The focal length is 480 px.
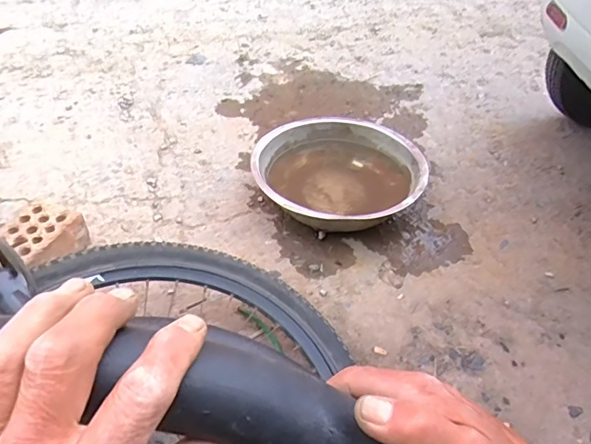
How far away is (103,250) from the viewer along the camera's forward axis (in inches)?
29.15

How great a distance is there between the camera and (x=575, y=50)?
96.2cm

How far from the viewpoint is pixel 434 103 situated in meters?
1.432

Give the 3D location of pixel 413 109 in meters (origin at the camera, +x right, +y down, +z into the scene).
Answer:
(0.354, -0.337, 1.410)

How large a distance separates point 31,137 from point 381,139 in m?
0.924

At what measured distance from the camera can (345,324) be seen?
87.7 centimetres

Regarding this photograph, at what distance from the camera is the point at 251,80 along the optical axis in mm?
1518

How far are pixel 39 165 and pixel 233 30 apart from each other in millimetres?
920

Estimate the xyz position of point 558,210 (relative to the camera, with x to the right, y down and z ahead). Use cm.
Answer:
(61.5, -2.8, 109.6)

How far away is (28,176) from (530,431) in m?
1.186

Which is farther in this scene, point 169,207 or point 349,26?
point 349,26

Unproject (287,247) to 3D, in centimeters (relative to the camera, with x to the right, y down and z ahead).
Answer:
(-1.7, 5.4, 101.1)

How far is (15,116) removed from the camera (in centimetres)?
136.7

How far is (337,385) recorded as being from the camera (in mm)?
289

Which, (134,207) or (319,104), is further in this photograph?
(319,104)

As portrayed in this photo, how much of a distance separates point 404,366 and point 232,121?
0.841m

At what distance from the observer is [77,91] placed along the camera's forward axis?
1461mm

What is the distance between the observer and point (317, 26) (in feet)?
5.980

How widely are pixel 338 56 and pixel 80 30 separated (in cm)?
96.2

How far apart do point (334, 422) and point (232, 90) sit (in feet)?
4.393

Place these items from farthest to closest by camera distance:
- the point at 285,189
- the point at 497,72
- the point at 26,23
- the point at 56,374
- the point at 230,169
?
the point at 26,23 → the point at 497,72 → the point at 230,169 → the point at 285,189 → the point at 56,374

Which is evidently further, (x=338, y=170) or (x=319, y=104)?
(x=319, y=104)

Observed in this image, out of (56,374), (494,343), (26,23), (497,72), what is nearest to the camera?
(56,374)
